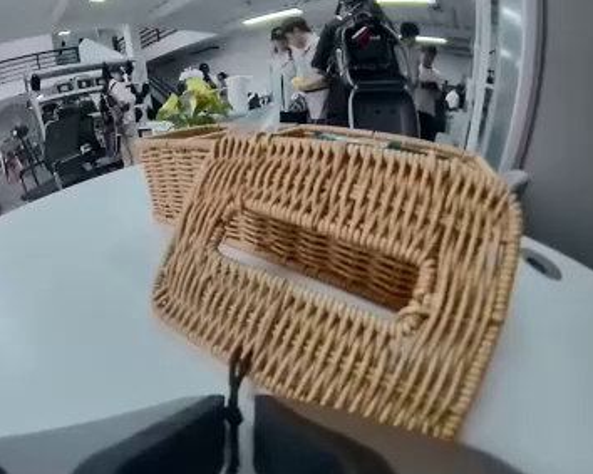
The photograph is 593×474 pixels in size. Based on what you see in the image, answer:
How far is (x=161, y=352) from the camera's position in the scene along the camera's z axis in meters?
0.124

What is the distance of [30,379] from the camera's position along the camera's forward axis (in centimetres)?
8.6

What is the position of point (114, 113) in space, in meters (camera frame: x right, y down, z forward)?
(-2.276, -1.722, 2.666)

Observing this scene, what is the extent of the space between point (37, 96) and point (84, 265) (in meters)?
4.574

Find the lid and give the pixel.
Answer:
[340,272]

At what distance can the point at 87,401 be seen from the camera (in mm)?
88

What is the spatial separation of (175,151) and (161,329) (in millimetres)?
148

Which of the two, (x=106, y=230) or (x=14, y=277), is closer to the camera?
(x=14, y=277)

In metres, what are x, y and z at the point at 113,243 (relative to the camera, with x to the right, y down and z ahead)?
(-0.191, 0.003, 0.224)

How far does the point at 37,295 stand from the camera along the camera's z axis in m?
0.147

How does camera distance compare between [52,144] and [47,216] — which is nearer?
[47,216]

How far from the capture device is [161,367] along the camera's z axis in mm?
115

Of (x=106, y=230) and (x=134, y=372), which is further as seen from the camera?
(x=106, y=230)

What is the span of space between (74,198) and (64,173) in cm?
197.9

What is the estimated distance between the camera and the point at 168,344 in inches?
5.09

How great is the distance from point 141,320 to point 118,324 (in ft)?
0.058

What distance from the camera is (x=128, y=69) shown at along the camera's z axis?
3376mm

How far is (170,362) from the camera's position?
119 mm
